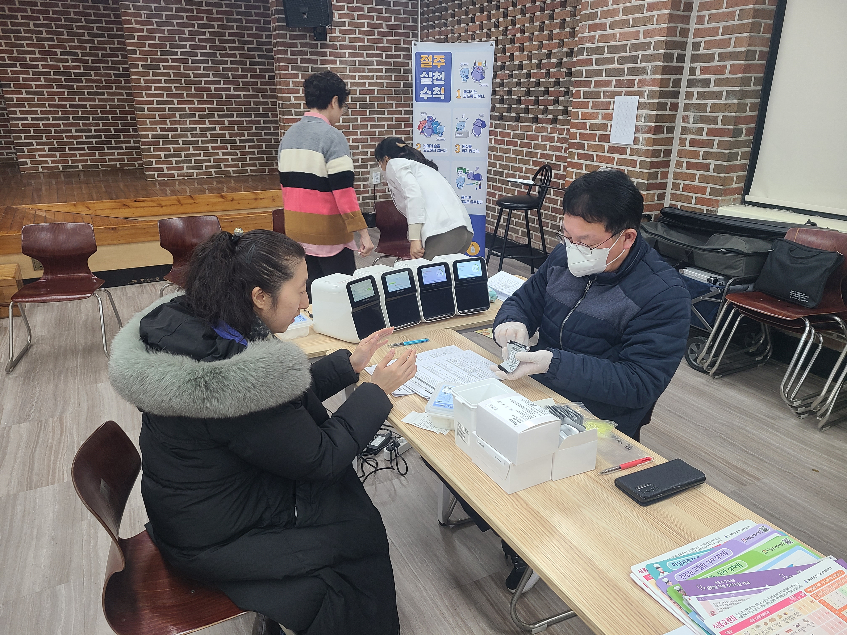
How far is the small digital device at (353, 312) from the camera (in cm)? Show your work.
Edge pixels: (312, 316), (384, 316)
Actual size ≈ 23.2 cm
Size in the image = 384 - 312 = 72 px
Focal length ≈ 640 px
Depth = focal length · actual size / size in the image = 640 · 23.2 / 72 = 206.2 cm
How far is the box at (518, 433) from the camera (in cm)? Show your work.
Edge pixels: (476, 429), (559, 429)
Actual size ≈ 16.9 cm
Size in the image = 559 - 476 = 83 px
Depth = focal length · actual size / size in the image = 640 · 16.9 / 83 = 130.3 cm
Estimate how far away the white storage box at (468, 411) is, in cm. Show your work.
Edge pixels: (500, 382), (456, 444)
Actual size ≈ 16.8 cm
Size in the image = √((500 - 456)² + (444 - 382)²) = 76 px
Depth = focal length · actual size / size in the image = 640 · 16.8 / 76 = 141.5 cm
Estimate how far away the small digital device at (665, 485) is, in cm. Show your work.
Edge pixels: (626, 494), (700, 470)
Actual size ≈ 15.6 cm
Size in the image = √((700 - 626)² + (494 - 470)²) = 78 px
Depth = focal length · actual size / size in the image = 640 · 15.6 / 78 = 128.0 cm
